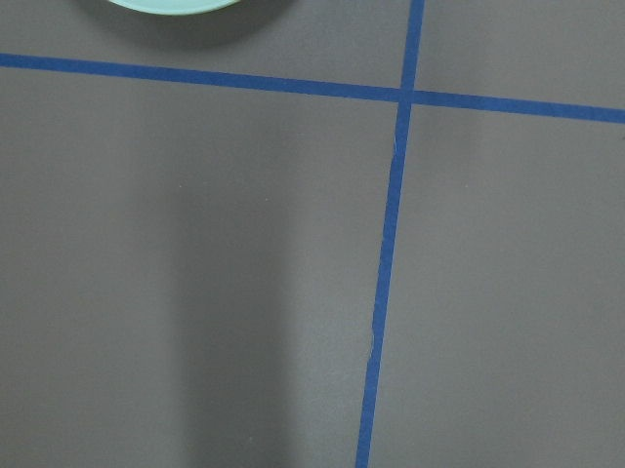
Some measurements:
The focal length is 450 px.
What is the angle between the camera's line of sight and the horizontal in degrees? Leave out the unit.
84

